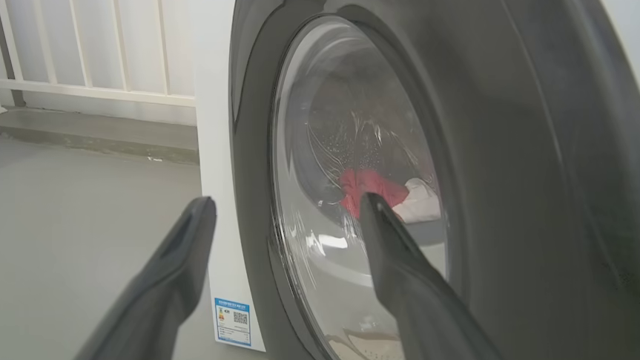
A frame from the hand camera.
range the spot at pixel (27,318) to the grey ledge at (92,134) (feet) = 2.7
the spot at pixel (27,318) distance to camera (feet) = 2.3
camera range to the grey ledge at (92,134) (feet) = 4.3
the spot at pixel (99,58) distance from viewpoint (feet) = 4.0
